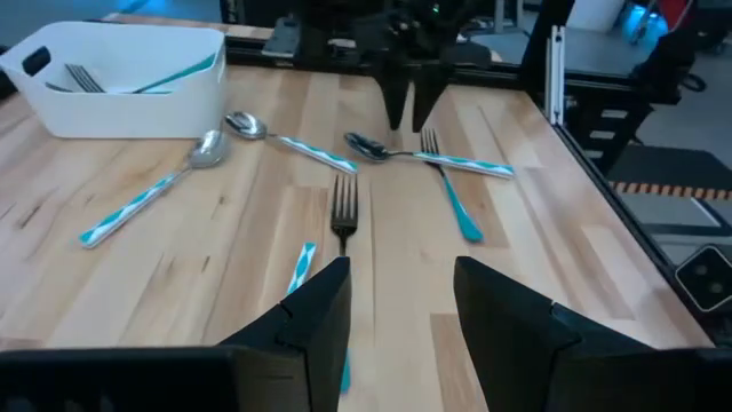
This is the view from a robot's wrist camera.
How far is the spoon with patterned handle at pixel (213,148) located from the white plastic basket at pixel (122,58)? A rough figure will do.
0.20 m
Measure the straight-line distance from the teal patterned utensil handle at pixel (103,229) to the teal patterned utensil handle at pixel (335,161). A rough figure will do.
0.22 m
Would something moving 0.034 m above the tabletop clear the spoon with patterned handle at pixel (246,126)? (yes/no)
yes
